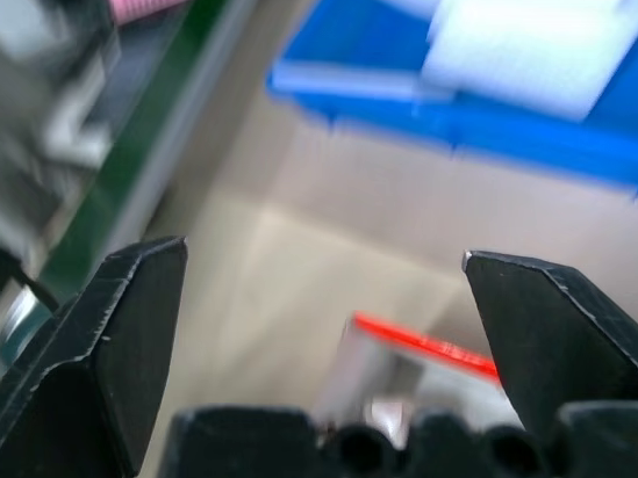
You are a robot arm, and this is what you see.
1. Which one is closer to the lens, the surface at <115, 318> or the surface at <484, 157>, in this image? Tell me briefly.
Pretty sure it's the surface at <115, 318>.
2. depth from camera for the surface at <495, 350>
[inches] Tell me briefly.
The depth is 3.7 inches.
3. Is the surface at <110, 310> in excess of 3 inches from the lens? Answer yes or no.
No
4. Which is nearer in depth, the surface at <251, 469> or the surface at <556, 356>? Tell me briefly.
The surface at <251, 469> sits closer.
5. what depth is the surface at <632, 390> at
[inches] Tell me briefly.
Approximately 2.4 inches.
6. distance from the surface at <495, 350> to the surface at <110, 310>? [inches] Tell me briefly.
About 2.8 inches apart.
